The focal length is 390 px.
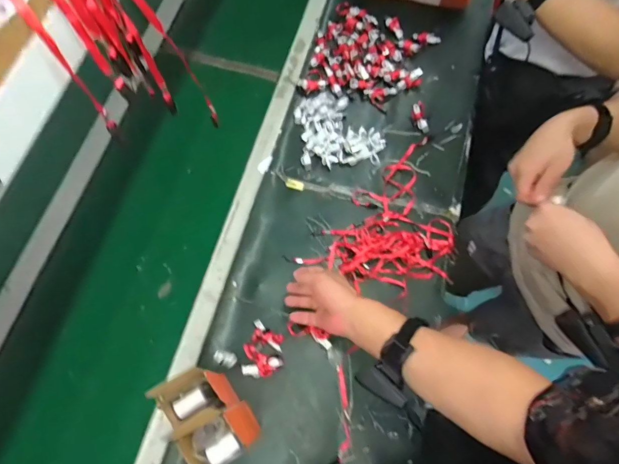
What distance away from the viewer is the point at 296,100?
88.4cm

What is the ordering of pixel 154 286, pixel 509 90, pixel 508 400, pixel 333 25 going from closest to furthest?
1. pixel 508 400
2. pixel 154 286
3. pixel 509 90
4. pixel 333 25

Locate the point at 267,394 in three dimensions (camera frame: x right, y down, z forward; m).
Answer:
(-0.073, 0.282, 0.677)

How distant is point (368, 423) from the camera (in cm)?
66.1

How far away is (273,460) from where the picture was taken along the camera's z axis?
0.65 metres

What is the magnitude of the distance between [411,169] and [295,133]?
0.856 ft

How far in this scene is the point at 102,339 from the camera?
709 mm

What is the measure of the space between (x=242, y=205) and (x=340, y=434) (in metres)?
0.46

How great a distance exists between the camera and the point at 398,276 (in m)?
0.74

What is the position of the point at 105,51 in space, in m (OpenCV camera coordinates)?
(-0.163, -0.145, 0.319)

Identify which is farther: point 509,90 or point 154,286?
point 509,90

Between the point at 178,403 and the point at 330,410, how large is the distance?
0.879 feet

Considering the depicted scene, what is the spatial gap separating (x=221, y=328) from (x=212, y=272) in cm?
11.3

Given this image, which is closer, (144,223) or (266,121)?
(144,223)

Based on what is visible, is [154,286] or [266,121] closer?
[154,286]

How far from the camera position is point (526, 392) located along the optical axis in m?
0.39

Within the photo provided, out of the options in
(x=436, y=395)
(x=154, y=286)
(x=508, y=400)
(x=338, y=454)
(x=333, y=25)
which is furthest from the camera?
(x=333, y=25)

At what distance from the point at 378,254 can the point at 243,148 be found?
369 mm

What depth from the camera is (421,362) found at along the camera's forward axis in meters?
0.47

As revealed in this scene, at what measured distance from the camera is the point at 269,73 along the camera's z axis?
926 millimetres

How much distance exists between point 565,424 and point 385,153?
0.63m

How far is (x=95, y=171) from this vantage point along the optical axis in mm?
803

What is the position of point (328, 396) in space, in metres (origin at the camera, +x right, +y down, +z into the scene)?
(0.033, 0.287, 0.677)
